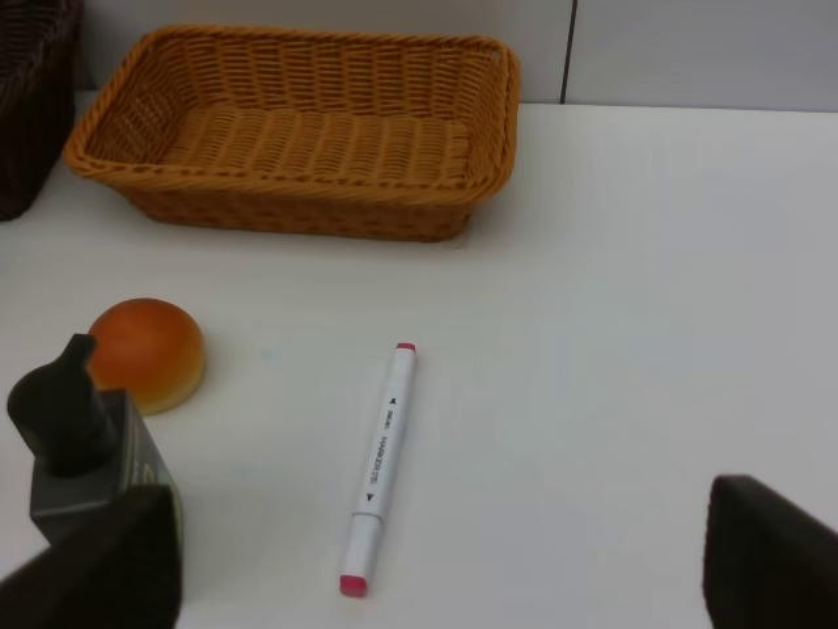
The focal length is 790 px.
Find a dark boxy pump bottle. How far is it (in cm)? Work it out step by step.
Position in the image: (88, 439)
Edges: (33, 481), (146, 426)
Apparent size = sqrt((146 - 33)**2 + (481 - 426)**2) = 126 px
True size ~ 5.2 cm
Distance from the camera = focal length * true size / apparent size = 790 * 5.2 / 126 = 32.6 cm
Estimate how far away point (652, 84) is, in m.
0.645
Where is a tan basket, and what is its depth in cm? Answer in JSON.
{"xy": [345, 134], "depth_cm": 64.2}
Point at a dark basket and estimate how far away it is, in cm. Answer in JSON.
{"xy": [39, 29], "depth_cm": 62.6}
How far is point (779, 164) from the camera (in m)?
0.605
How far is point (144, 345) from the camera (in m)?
0.436
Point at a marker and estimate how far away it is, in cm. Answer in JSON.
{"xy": [380, 471], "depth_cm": 41.9}
